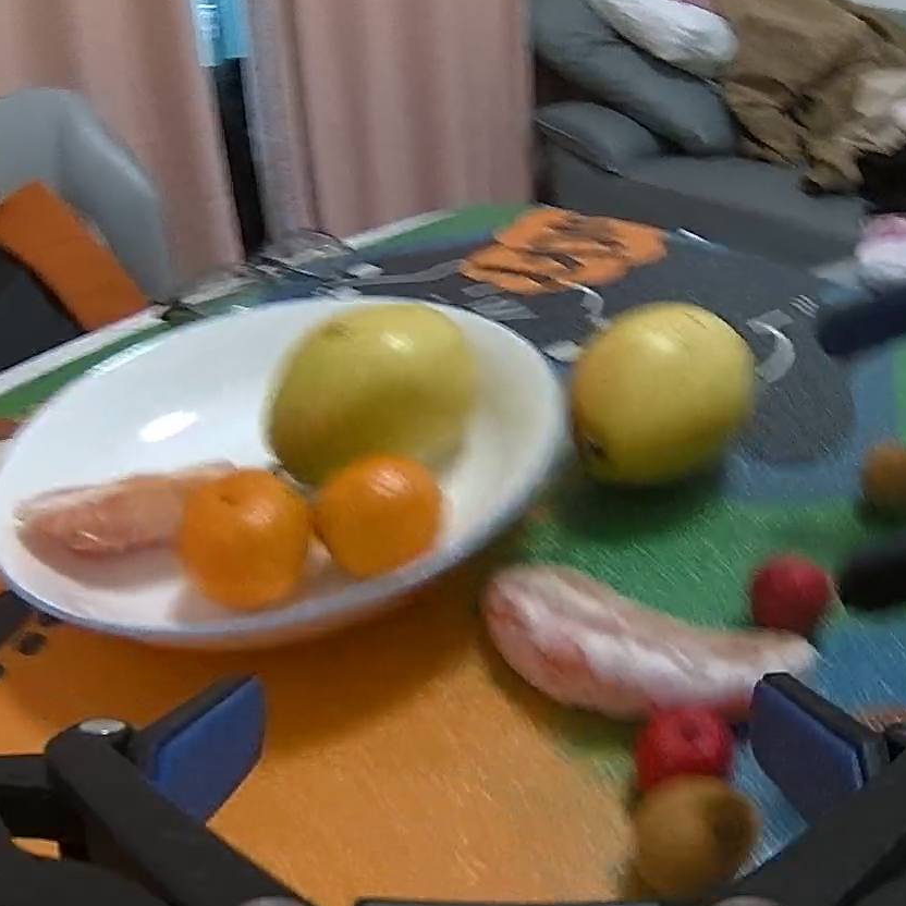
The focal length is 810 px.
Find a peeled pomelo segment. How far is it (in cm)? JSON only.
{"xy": [564, 631], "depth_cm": 20.2}
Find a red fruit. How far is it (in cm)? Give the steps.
Position in the image: (680, 739)
Opposite edges: (634, 754), (732, 735)
Size in pixels = √((732 − 634)² + (754 − 735)²) = 100 px
True size ≈ 2.3 cm
Distance from the camera = focal length × true size ÷ size in pixels = 810 × 2.3 ÷ 100 = 18.6 cm
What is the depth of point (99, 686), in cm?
22.0
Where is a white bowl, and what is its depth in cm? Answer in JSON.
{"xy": [183, 400], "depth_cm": 32.1}
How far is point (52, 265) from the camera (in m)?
0.619
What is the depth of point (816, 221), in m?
1.562
